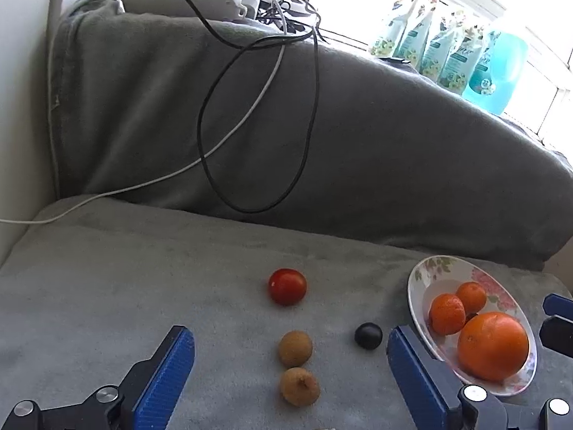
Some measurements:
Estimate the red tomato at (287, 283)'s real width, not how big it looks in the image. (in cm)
roughly 3.2 centimetres
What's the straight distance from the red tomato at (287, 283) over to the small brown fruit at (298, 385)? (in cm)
My estimate is 9.0 centimetres.
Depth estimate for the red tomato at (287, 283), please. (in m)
0.261 metres from the camera.
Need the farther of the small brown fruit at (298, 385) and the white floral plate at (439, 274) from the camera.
The white floral plate is farther.
